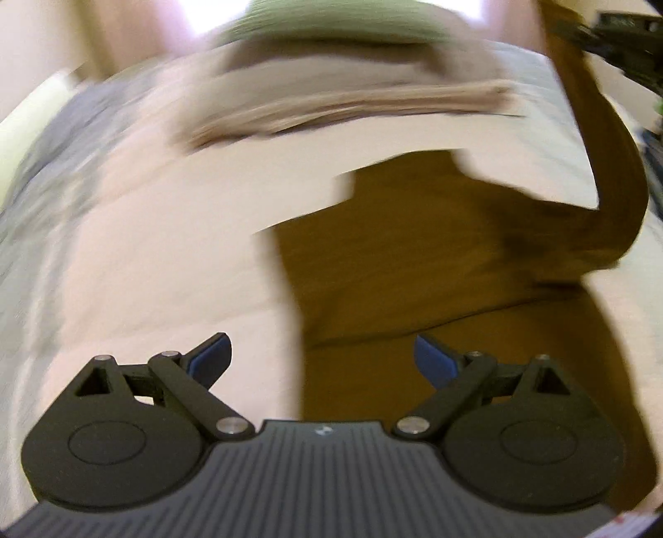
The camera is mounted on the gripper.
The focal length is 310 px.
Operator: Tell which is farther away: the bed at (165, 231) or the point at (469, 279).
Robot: That would be the bed at (165, 231).
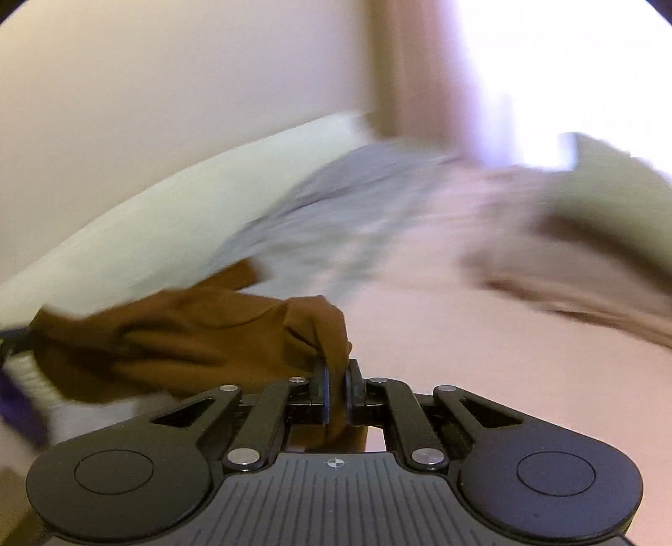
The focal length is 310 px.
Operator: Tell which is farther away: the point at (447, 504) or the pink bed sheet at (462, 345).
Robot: That would be the pink bed sheet at (462, 345).
